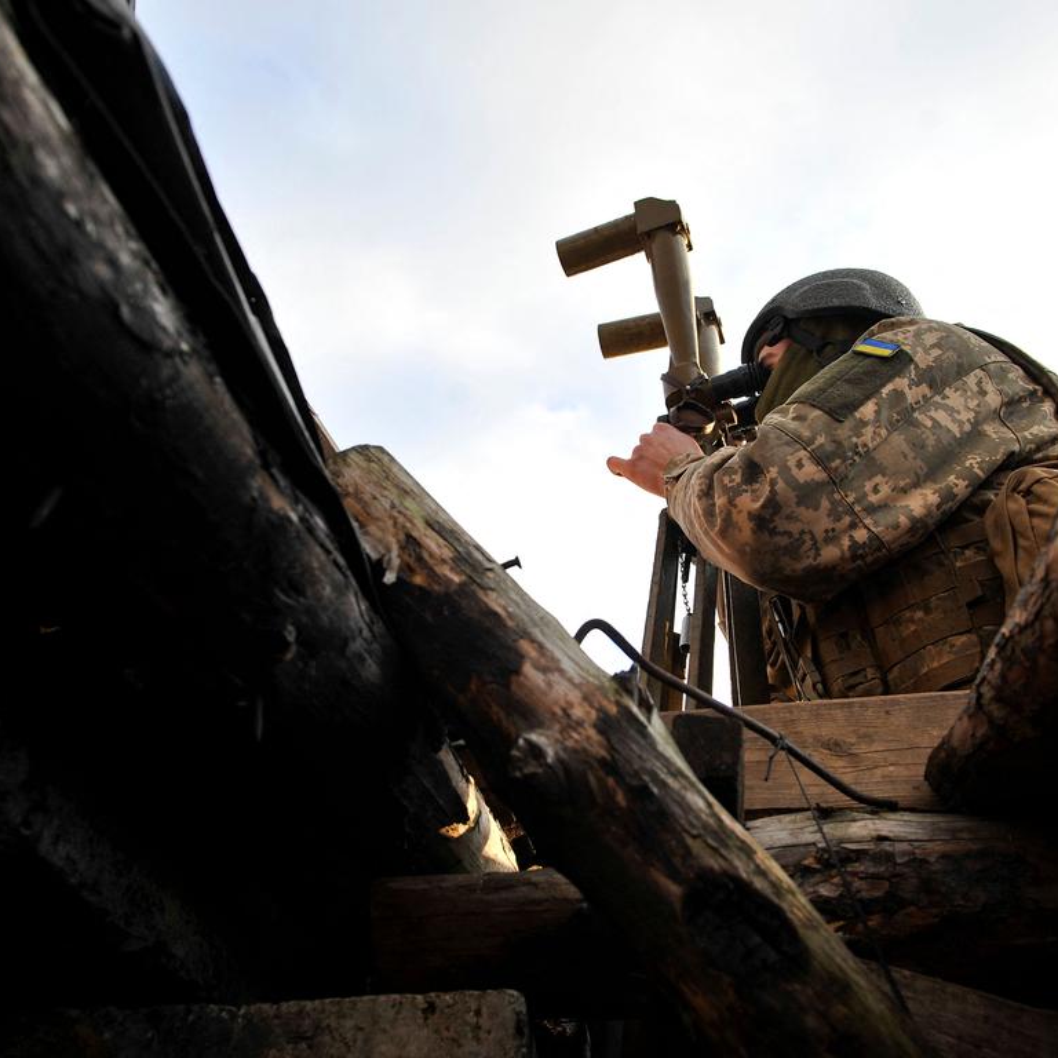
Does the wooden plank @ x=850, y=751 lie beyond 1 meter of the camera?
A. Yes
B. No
A
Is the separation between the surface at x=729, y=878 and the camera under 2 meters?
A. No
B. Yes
B
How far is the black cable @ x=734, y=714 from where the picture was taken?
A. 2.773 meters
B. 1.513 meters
B
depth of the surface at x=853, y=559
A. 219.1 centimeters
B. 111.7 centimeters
A
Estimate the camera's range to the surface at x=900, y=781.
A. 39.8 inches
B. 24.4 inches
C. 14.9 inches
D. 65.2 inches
D
